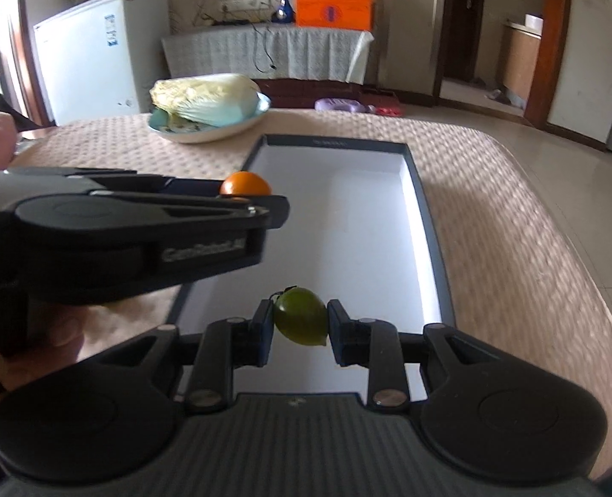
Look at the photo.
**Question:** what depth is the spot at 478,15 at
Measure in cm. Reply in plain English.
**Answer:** Along the camera's viewing axis, the spot at 478,15 is 221.1 cm out.

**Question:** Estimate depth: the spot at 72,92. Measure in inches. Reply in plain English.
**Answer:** The spot at 72,92 is at a depth of 57.7 in.

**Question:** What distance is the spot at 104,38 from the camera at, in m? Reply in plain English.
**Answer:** The estimated depth of the spot at 104,38 from the camera is 1.235 m.

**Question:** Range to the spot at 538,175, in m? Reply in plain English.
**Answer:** The spot at 538,175 has a depth from the camera of 1.429 m.

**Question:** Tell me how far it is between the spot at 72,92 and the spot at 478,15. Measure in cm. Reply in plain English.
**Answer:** The estimated distance from the spot at 478,15 to the spot at 72,92 is 369.2 cm.

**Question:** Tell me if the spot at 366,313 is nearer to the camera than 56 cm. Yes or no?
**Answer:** yes

